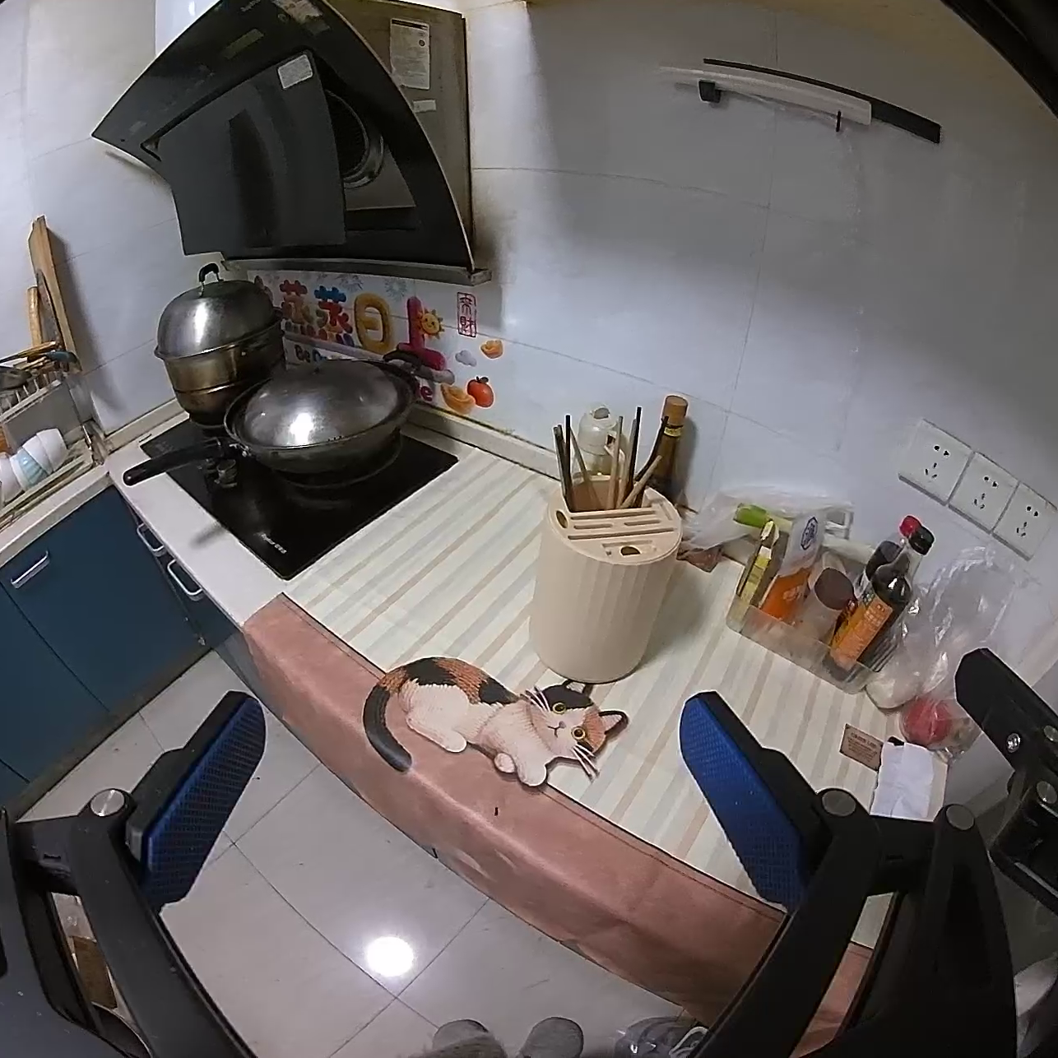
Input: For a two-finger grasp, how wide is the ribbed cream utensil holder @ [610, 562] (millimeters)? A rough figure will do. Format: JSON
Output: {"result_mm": 137}
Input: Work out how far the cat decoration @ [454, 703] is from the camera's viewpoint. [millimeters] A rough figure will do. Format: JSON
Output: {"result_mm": 561}
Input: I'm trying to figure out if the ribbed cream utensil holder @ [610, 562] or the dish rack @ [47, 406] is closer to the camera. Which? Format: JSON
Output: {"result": "ribbed cream utensil holder"}
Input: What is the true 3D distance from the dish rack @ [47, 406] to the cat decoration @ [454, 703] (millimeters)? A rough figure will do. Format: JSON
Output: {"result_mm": 1228}
